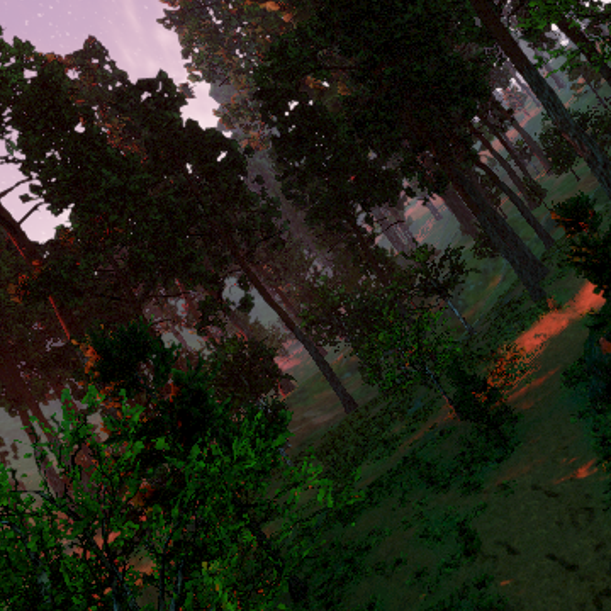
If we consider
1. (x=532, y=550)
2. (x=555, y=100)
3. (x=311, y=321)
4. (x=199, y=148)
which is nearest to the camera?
(x=532, y=550)

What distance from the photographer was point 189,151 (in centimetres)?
4314

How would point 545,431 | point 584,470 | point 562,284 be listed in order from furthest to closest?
point 562,284 > point 545,431 > point 584,470

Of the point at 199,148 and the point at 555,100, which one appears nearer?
the point at 555,100

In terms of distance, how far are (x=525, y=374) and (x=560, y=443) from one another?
21.4 ft

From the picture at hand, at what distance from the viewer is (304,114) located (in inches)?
1545

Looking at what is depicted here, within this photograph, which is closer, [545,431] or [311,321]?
[545,431]

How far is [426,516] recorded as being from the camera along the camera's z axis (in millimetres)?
19357

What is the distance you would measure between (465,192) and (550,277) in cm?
751

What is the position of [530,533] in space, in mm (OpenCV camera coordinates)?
(6470, 6463, 15350)

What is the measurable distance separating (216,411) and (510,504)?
963cm

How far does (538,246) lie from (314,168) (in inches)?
802

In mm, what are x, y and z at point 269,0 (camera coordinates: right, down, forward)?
(-4153, -36223, 62598)

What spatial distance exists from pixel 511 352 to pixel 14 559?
22.4 metres

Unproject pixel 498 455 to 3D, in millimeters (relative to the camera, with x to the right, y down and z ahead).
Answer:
(7169, 5486, 19743)

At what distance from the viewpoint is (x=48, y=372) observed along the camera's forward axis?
50.9m

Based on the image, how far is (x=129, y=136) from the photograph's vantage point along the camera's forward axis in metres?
61.1

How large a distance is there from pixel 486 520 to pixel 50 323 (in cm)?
5321

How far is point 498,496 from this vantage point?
1771 cm

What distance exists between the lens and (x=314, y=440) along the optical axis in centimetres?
3977

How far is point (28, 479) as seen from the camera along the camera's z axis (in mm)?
86640

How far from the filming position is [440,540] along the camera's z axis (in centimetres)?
1782
